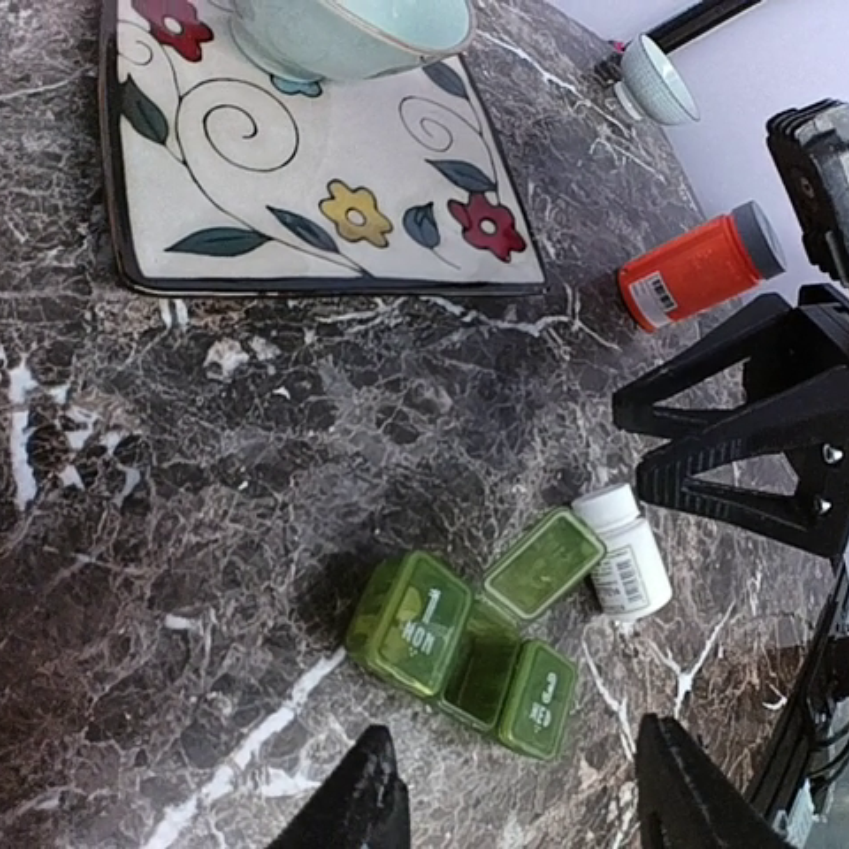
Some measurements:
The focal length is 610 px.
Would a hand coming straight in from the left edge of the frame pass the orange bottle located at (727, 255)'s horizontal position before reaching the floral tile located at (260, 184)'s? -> no
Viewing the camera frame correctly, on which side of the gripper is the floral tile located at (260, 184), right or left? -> left
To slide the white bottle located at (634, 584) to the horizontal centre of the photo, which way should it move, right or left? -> left
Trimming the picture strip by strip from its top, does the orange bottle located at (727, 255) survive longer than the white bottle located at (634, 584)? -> no
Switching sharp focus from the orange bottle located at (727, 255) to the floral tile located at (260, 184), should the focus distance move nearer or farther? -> nearer
